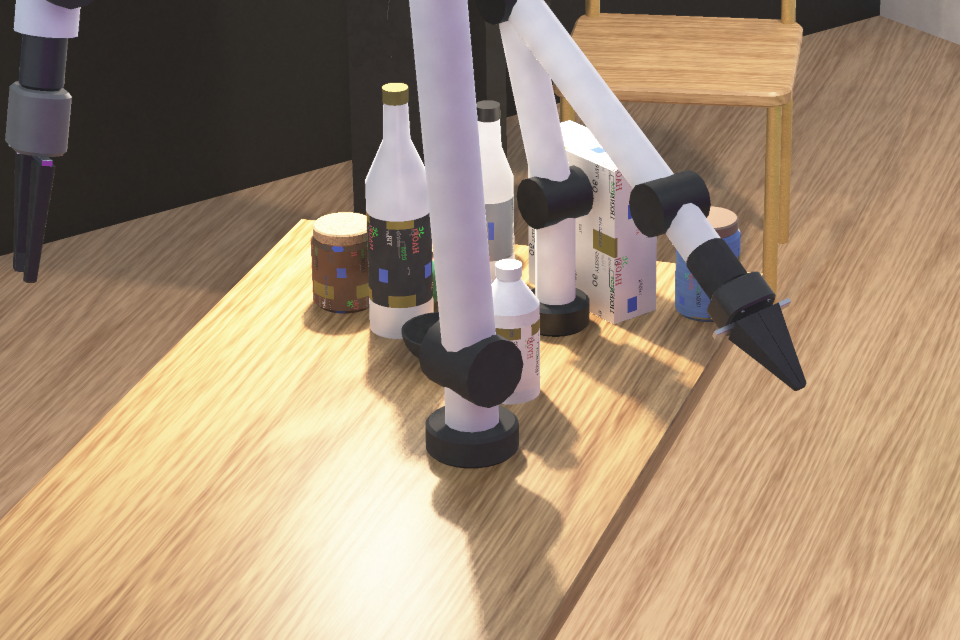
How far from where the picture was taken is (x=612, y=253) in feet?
11.569

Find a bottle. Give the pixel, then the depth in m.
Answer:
(397,224), 3.473 m

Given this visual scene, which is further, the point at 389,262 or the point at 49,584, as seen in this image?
the point at 389,262

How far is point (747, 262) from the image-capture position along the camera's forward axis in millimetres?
5901

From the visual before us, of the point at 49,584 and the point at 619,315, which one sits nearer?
the point at 49,584

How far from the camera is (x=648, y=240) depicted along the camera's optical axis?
355.1cm

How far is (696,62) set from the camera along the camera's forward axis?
560.3cm

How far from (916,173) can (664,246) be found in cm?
66.4

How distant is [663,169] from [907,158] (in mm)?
3166

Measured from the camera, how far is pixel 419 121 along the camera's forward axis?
5.536m

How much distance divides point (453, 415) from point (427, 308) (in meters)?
0.327

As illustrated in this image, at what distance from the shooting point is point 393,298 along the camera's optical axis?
3.513m

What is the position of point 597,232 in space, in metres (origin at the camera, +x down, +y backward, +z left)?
(-0.103, -3.539, -0.138)

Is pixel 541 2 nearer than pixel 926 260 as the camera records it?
Yes

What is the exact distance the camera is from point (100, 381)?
545.3cm

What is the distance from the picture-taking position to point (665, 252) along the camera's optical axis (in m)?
5.952

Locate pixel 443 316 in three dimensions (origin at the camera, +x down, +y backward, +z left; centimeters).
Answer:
(-0.4, -318.5, 3.9)

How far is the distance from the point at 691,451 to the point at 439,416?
1.945 meters
